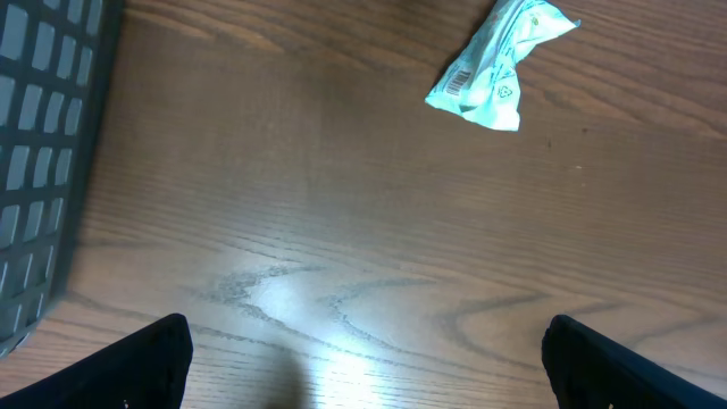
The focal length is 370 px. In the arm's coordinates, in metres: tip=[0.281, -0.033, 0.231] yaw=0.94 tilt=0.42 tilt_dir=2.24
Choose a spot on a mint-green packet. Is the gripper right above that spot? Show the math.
Mint-green packet: at (500, 68)
Where the gripper would land: (333, 228)
Error right in the picture: about 0.128 m
Error up in the picture: about 0.132 m
Picture right, in the arm's axes = (cos(yaw), sin(yaw)) = (cos(0.94), sin(0.94)) = (0.590, 0.808)
Picture up, in the arm's axes = (-sin(yaw), cos(yaw)) = (-0.808, 0.590)
Move = error right * picture right + error up * picture up = 0.128 * (0.590, 0.808) + 0.132 * (-0.808, 0.590) = (-0.031, 0.181) m
Goal = tip + move = (0.281, -0.033) + (-0.031, 0.181) = (0.250, 0.148) m
Distance to move = sqrt((-0.031)^2 + 0.181^2) = 0.184 m
Lined up (within 0.02 m)? 0.184 >= 0.02, so no
